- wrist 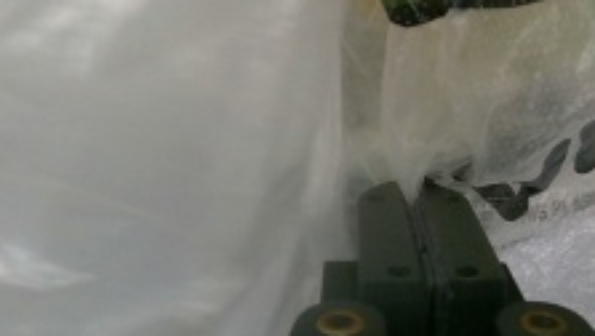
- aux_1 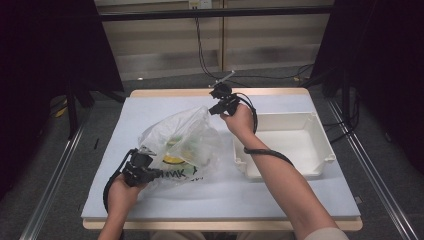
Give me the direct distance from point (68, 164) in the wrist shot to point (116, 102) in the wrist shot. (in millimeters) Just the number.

19

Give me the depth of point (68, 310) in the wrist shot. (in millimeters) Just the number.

142

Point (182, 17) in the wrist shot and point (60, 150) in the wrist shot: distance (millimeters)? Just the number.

45

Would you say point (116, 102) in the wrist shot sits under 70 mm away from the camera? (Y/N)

N

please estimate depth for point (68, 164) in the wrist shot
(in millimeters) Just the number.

146

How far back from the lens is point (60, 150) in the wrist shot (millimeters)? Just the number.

147

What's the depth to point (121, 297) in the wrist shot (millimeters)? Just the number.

146

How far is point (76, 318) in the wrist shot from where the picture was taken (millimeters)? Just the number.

142

